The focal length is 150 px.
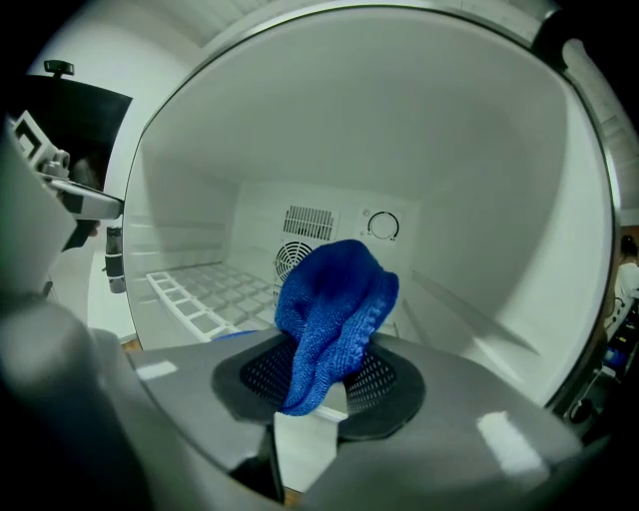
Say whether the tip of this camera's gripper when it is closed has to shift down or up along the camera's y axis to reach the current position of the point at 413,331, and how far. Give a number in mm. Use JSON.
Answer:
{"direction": "down", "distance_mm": 24}

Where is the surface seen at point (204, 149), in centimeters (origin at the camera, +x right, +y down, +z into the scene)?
(-14.9, -13.0, 14.0)

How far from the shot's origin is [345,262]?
9.0 cm

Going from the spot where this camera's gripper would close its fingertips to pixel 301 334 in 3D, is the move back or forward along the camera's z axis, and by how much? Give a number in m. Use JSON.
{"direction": "back", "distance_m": 0.022}

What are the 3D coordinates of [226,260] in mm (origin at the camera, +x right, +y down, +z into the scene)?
(-214, 21, 305)

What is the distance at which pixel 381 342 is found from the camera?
0.232 feet

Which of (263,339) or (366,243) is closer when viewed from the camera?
(263,339)

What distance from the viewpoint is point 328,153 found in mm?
139

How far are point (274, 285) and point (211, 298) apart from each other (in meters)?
0.113

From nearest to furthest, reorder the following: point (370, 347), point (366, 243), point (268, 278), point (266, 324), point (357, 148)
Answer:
point (370, 347) < point (357, 148) < point (266, 324) < point (366, 243) < point (268, 278)

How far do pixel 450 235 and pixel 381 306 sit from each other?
89 millimetres

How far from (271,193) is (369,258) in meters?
0.249

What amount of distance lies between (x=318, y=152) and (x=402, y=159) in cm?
8.4

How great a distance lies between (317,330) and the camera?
0.263 ft

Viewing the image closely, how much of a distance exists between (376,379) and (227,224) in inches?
13.68

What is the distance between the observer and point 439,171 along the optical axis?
10.3cm

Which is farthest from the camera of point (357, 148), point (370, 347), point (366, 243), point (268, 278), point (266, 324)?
point (268, 278)

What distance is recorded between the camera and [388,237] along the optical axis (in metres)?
0.209

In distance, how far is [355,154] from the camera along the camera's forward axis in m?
0.129

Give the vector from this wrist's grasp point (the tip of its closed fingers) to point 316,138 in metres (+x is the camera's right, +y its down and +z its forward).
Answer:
(0.002, -0.154, 0.009)

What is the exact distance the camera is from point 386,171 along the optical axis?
5.69 inches

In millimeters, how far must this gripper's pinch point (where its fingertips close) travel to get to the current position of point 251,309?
112

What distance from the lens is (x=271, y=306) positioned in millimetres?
197

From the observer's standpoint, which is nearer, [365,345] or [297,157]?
[365,345]

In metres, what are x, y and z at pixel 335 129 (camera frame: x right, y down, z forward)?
(0.011, -0.095, 0.098)

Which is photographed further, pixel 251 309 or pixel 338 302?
pixel 251 309
